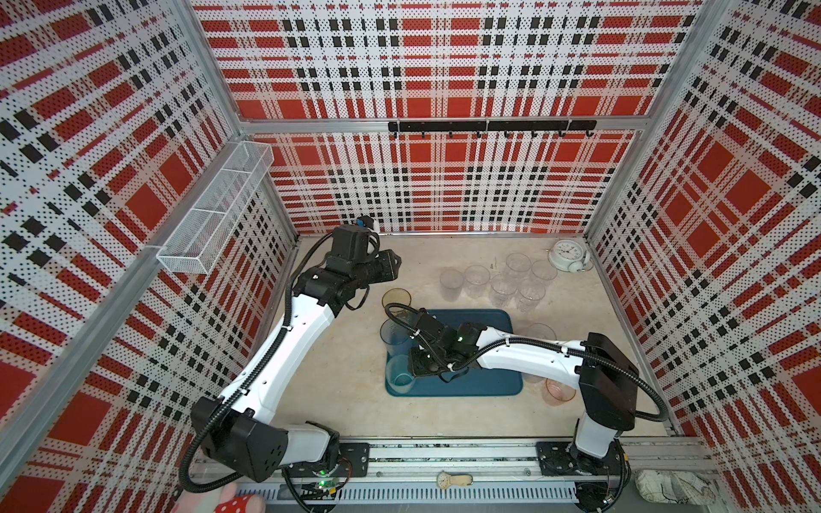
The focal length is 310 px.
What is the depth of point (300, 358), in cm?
47.3
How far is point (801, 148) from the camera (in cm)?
56.0
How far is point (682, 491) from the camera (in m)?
0.679
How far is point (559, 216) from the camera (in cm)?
122.0
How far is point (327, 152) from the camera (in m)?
1.000
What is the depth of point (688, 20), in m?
0.740
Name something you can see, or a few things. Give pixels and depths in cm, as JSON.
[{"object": "white wire mesh basket", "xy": [195, 247], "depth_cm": 69.3}, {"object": "crumpled white cloth", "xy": [659, 487], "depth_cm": 68.2}, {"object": "white alarm clock", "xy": [568, 255], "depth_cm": 110.8}, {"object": "black hook rail", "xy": [562, 125], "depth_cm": 90.2}, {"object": "beige small figure", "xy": [444, 480], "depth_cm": 70.8}, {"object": "clear glass", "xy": [517, 263], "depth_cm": 110.8}]
